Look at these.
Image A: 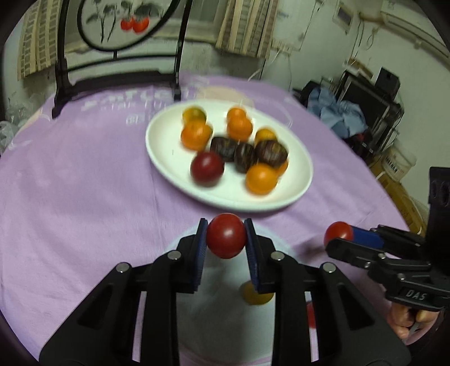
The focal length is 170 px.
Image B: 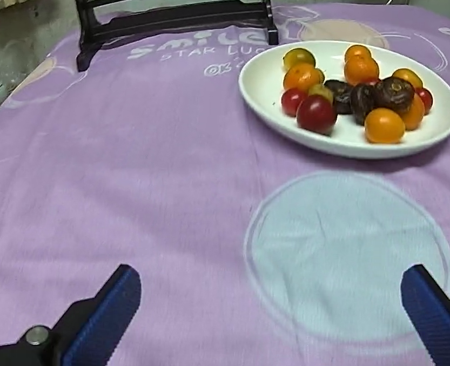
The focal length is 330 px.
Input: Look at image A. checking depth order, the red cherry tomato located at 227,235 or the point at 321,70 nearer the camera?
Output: The red cherry tomato located at 227,235
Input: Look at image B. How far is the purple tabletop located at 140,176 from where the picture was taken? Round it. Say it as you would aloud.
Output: Thirty-one centimetres
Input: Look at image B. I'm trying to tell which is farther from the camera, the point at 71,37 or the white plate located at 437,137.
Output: The point at 71,37
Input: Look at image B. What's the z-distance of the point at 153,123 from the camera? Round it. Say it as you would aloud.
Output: Thirty-seven centimetres
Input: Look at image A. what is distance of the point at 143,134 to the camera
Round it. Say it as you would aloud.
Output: Twenty-six centimetres
